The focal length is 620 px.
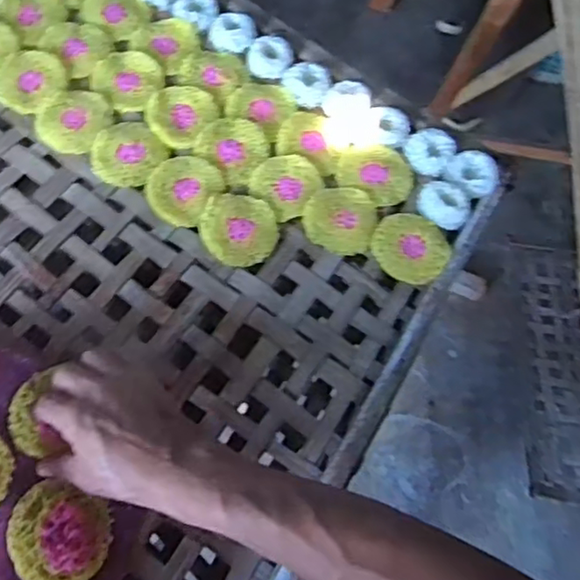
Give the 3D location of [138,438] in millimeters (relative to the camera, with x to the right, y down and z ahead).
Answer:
(-108, 101, 432)

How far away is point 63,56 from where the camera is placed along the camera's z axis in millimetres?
643

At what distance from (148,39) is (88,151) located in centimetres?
15.9

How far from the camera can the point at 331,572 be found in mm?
397

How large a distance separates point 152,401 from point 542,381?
42.98 inches

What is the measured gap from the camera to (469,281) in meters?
1.65

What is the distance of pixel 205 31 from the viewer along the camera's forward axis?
0.70 m

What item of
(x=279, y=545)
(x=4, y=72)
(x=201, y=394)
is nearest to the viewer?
(x=279, y=545)

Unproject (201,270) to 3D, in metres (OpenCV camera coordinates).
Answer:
(-0.091, -0.021, 0.598)

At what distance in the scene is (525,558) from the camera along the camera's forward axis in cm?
139.6

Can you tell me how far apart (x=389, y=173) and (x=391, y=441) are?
2.994ft

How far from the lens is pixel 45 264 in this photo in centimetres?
56.4

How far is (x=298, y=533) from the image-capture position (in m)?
0.40

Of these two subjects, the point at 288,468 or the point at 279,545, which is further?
the point at 288,468

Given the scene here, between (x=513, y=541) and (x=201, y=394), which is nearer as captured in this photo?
(x=201, y=394)

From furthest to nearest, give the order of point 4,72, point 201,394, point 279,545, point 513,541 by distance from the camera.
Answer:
point 513,541 > point 4,72 > point 201,394 > point 279,545

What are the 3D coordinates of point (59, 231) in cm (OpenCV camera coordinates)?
(-22.9, -5.8, 58.0)

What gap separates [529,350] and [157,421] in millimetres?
1129

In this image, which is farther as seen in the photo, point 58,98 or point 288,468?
point 58,98

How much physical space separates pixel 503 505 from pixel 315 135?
105.5 centimetres

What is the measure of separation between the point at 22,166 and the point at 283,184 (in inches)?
10.62

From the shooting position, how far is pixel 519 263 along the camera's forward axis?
1.46 meters

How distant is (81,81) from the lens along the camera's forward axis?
641 millimetres
